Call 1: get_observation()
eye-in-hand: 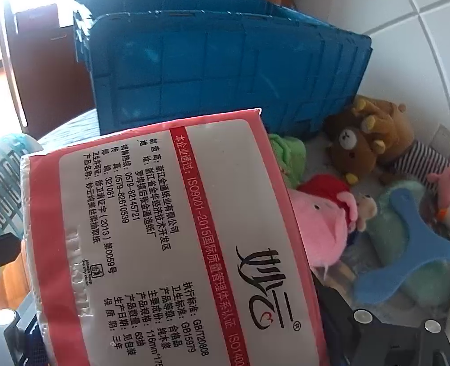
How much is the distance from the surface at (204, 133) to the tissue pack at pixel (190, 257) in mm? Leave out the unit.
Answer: 39
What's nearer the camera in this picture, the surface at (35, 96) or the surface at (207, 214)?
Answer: surface at (207, 214)
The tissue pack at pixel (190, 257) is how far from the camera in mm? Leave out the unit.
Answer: 74
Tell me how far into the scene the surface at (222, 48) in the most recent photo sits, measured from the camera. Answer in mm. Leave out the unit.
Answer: 331
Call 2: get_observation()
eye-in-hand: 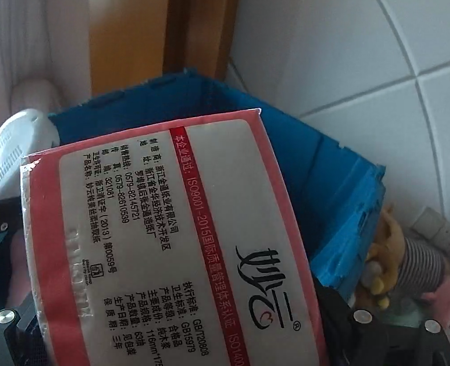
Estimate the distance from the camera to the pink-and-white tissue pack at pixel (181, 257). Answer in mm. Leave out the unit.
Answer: 73
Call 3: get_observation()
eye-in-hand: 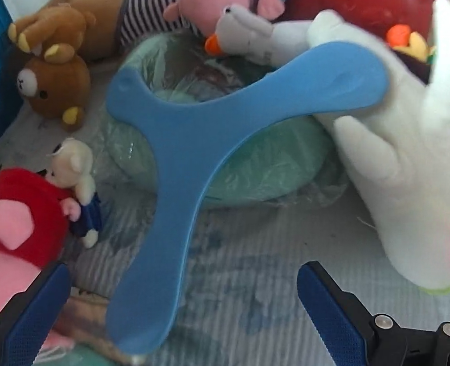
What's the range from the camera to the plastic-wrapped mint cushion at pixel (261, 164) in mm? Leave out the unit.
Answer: 230
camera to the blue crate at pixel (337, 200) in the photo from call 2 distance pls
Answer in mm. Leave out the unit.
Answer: 453
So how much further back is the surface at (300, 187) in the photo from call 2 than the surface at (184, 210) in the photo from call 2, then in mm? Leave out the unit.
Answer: 413
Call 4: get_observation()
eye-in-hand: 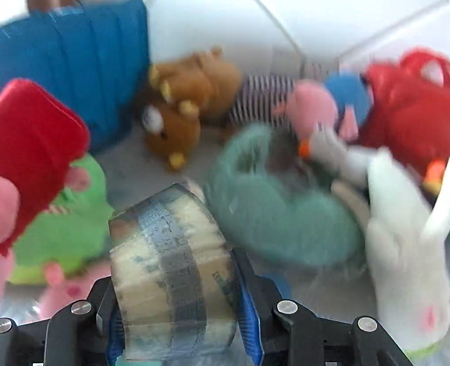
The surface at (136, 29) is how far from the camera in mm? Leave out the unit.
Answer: 423
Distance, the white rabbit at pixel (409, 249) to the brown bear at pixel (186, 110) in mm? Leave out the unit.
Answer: 371
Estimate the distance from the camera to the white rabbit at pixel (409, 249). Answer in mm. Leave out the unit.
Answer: 232
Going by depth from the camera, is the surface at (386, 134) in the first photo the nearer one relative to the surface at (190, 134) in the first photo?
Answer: No.
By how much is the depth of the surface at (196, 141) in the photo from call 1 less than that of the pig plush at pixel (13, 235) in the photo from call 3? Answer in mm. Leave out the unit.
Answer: 63
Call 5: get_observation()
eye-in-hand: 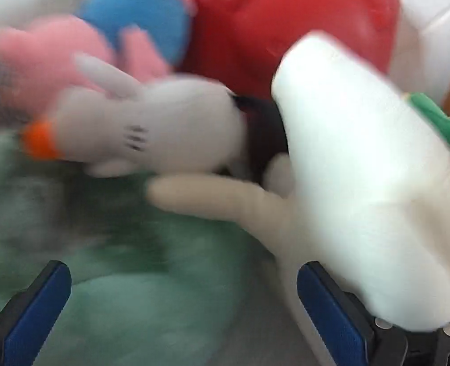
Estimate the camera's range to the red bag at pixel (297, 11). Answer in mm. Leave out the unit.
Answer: 239
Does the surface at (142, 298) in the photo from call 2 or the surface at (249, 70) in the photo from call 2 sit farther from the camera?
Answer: surface at (249, 70) in the photo from call 2
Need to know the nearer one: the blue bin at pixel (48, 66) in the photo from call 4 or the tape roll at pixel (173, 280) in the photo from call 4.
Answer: tape roll
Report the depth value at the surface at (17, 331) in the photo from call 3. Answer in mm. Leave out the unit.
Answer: 56
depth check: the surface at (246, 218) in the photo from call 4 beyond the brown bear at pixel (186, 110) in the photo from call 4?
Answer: No.
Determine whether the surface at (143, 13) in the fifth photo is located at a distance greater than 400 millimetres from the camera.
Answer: No.
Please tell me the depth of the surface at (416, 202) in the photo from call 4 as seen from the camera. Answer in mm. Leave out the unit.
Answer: 253
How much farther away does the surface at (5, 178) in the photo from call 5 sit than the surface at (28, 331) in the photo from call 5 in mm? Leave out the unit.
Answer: 85
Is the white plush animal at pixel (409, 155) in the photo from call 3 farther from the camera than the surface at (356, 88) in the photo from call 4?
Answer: No.
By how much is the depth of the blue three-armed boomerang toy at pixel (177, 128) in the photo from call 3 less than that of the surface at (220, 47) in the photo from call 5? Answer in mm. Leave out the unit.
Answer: 86
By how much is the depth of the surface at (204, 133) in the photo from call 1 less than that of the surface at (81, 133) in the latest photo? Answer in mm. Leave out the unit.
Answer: 50
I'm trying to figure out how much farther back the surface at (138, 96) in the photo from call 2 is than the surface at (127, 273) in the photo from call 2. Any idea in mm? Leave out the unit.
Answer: 354
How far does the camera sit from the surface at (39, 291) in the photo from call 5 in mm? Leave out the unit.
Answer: 74
